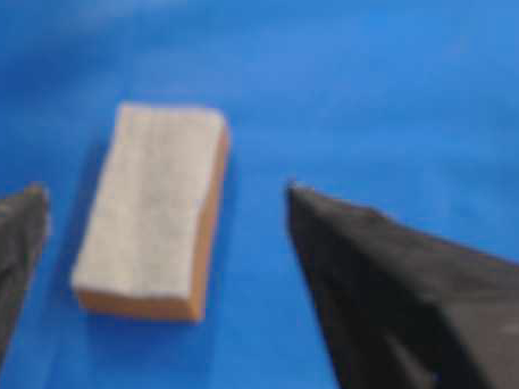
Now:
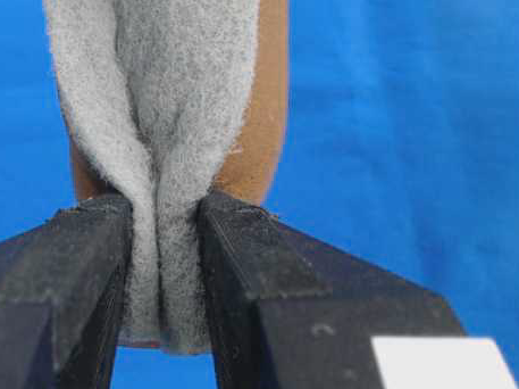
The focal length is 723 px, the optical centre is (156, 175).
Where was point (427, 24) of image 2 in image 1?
out of view
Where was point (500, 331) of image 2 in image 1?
out of view
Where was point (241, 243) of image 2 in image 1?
on the gripper
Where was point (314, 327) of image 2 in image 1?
on the gripper
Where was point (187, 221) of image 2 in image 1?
moved
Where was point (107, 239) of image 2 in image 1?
on the gripper
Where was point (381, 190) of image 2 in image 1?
out of view
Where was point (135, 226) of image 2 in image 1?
moved
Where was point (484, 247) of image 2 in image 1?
out of view
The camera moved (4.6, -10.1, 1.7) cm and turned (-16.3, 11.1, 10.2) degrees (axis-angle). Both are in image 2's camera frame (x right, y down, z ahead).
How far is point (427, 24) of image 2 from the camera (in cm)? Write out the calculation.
In image 1: out of view, so can't triangulate
Depth by eye ≈ 34.1 cm
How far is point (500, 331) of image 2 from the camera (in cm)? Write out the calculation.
In image 1: out of view, so can't triangulate
Depth by eye ≈ 30.1 cm
